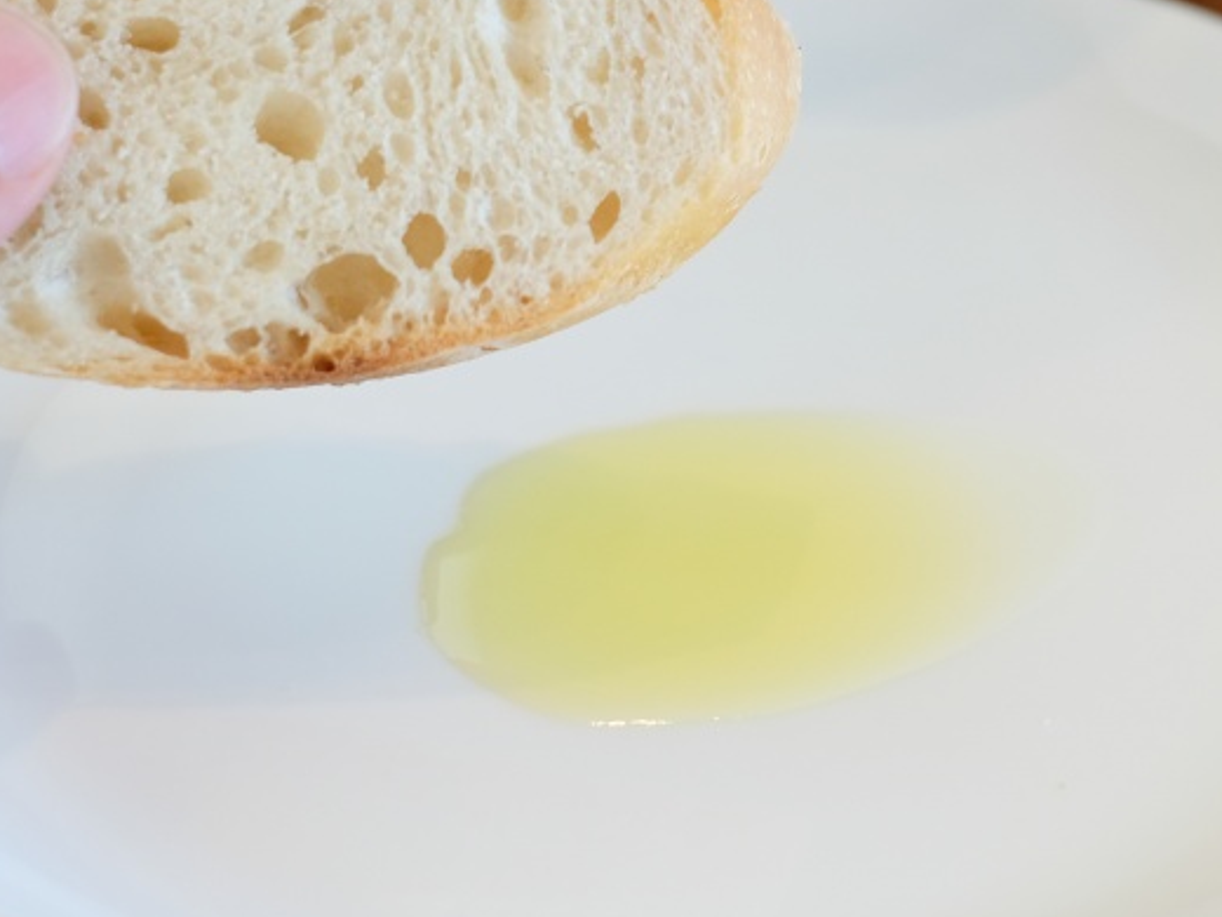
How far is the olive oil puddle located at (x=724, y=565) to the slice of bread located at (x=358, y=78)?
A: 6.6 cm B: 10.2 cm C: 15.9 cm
A
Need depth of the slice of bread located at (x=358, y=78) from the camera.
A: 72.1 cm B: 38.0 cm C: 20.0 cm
B
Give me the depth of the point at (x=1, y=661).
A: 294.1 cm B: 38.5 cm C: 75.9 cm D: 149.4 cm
B
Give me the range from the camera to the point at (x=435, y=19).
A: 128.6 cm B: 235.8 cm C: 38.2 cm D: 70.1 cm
C
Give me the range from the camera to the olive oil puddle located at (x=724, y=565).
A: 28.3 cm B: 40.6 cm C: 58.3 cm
B
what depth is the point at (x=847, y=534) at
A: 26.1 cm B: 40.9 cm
B
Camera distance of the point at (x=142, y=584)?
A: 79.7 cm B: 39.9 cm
B
